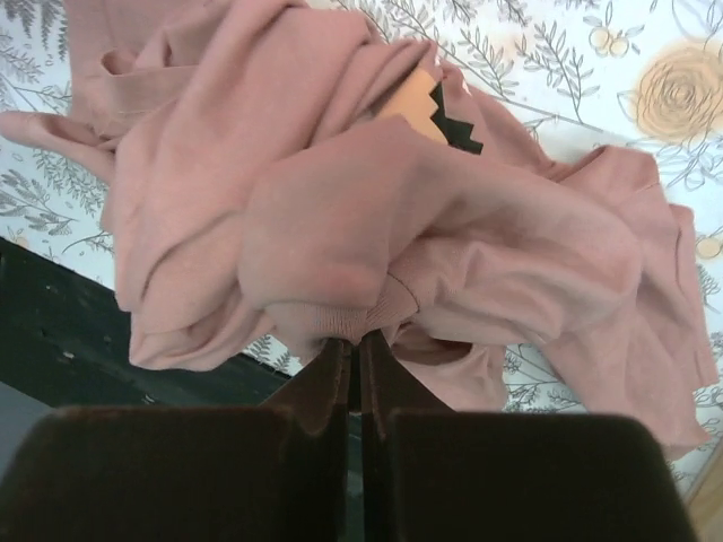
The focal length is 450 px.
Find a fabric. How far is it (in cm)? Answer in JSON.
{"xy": [282, 206], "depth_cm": 13.5}
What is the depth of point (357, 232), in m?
0.129
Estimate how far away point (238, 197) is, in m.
0.175
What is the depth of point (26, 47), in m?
0.275
